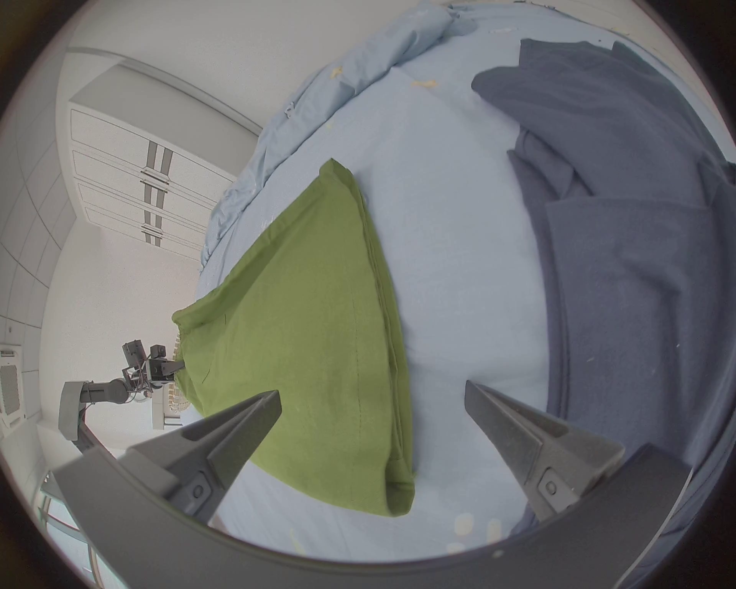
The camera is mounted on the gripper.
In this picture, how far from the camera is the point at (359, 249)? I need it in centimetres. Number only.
14.5

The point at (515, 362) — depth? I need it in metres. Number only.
0.073

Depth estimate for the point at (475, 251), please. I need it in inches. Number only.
3.9

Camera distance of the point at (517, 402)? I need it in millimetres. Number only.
60

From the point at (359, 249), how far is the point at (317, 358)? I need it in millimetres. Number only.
84

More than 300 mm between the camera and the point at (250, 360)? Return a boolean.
false

